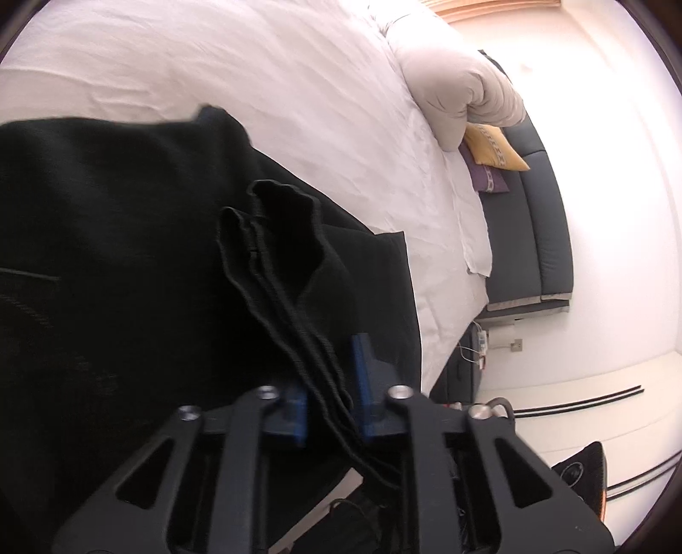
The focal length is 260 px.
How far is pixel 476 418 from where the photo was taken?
0.062m

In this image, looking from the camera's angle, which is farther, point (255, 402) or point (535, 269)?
point (535, 269)

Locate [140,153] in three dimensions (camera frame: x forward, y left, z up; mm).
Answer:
(96, 97, 62)

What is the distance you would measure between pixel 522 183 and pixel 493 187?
26.7cm

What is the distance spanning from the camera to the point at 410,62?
68.2cm

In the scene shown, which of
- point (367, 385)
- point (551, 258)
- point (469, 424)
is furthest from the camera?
point (551, 258)

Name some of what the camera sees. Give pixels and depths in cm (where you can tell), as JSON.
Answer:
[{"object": "white bed", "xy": [299, 85]}, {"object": "dark grey headboard", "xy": [537, 239], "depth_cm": 125.5}, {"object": "yellow cushion", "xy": [495, 147], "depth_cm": 114.4}]

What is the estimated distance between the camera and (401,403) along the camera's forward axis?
0.237 ft

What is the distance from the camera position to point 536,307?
1.279 meters

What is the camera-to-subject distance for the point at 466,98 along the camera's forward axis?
68.7 centimetres

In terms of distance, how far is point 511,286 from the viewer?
4.403 ft

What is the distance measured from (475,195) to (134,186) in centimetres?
149.9

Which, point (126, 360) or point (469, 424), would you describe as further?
point (126, 360)

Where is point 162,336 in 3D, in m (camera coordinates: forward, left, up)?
(0.101, 0.079, -0.028)

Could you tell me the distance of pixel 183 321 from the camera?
10.9 cm

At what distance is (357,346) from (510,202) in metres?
1.689

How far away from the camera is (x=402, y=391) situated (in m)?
0.078

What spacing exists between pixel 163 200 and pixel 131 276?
40 millimetres
